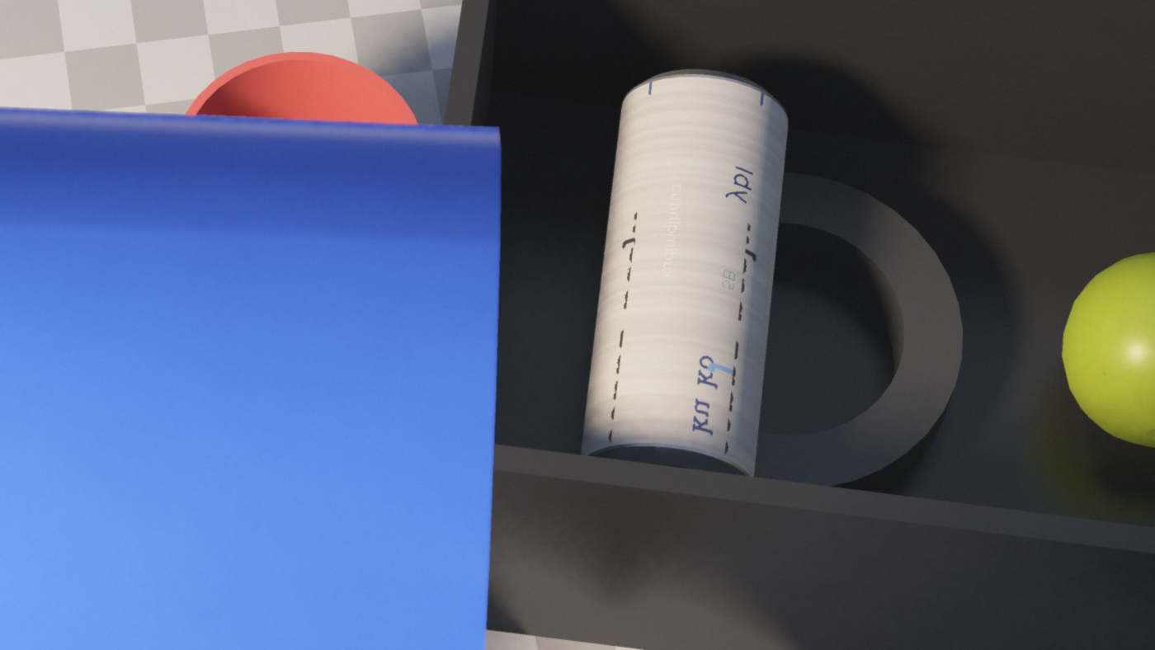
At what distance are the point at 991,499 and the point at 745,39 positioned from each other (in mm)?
168

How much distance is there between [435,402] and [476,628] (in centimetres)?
3.2

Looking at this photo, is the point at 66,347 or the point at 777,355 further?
the point at 777,355

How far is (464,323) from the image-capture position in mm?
513

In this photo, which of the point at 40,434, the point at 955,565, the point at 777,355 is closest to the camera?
the point at 40,434

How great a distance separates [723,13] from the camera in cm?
116.1

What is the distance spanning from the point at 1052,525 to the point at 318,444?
1.815ft

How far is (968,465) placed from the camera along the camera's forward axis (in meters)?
1.168

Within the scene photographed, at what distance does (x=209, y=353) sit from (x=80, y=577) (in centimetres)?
3.6

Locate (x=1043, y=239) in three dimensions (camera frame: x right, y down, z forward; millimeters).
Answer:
(155, -28, 1207)

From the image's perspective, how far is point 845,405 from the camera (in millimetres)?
1175

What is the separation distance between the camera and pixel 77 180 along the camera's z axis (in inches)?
20.69

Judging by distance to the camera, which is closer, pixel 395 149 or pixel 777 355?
pixel 395 149

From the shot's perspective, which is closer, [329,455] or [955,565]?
[329,455]

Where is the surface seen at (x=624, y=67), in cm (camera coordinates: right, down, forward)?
(1.6, -8.5, 119.7)

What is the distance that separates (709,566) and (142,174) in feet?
1.844

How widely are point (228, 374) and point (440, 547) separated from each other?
1.50 inches

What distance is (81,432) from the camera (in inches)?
19.89

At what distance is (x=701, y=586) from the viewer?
3.566ft

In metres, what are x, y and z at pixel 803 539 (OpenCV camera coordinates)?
(0.065, 0.062, 1.048)

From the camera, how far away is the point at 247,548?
50.6cm

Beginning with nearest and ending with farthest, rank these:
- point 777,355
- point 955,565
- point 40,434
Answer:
point 40,434
point 955,565
point 777,355

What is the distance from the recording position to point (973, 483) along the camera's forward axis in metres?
1.165
